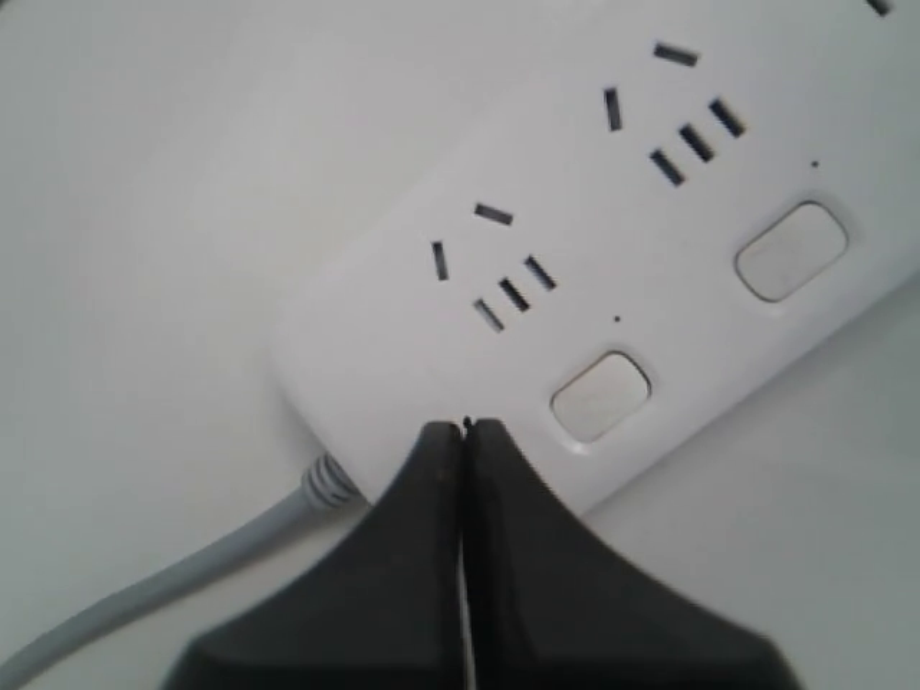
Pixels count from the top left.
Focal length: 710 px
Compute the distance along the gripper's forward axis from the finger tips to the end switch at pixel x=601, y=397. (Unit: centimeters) around 1.3 centimeters
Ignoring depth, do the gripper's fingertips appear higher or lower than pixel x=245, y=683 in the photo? higher
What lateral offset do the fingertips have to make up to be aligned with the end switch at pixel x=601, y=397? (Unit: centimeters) 2.4 centimeters to the right
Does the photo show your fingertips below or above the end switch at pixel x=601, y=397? below
